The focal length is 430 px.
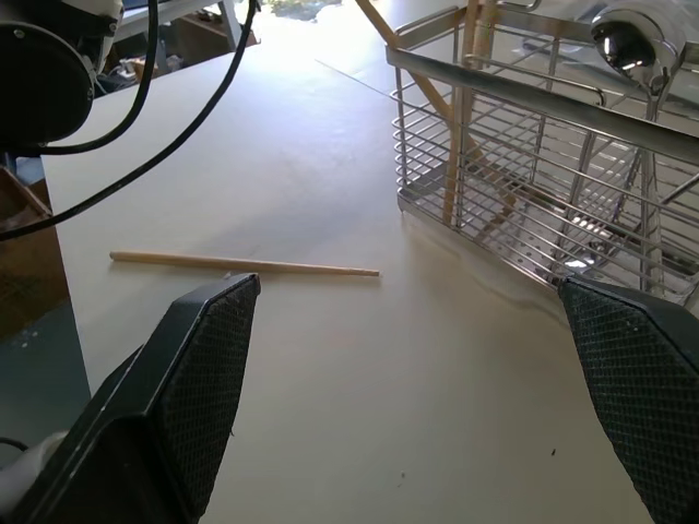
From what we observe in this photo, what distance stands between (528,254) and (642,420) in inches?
9.77

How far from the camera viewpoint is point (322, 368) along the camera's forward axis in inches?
10.62

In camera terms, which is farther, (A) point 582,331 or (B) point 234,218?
(B) point 234,218

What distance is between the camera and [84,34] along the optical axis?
22.5cm

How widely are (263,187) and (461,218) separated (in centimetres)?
19.9

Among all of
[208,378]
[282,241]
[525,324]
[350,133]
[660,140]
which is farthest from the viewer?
[350,133]

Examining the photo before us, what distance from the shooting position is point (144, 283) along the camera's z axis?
347 millimetres

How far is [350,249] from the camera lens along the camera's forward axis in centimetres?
34.6

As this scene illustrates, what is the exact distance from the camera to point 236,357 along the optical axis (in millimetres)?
86

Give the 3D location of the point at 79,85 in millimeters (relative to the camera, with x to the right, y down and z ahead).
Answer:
(-132, -88, 213)

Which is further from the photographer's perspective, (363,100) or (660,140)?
(363,100)

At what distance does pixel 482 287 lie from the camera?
30.0 cm

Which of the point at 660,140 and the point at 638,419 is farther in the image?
the point at 660,140

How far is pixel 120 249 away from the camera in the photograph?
383 mm

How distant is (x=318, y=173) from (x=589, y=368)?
36.6 cm

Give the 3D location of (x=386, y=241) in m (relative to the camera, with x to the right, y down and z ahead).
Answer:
(0.034, -0.016, 0.347)

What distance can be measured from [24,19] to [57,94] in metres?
0.038

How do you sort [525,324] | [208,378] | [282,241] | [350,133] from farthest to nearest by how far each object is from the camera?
[350,133] → [282,241] → [525,324] → [208,378]

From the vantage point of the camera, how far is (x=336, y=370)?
0.267 metres

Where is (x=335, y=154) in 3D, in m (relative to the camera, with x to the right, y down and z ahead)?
(-0.009, -0.112, 0.452)

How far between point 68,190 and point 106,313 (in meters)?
0.206

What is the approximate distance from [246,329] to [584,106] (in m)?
0.164

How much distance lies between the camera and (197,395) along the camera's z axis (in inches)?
2.63
